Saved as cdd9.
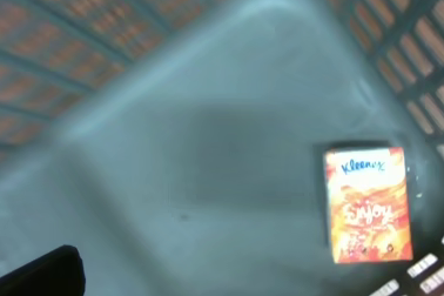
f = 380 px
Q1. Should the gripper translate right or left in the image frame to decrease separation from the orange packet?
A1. right

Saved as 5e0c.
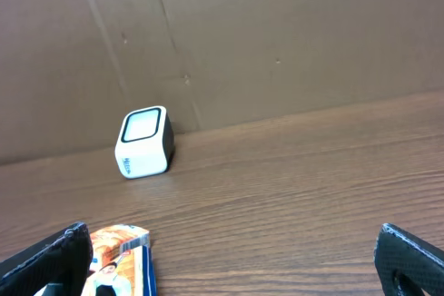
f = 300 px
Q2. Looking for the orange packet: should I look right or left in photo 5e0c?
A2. left

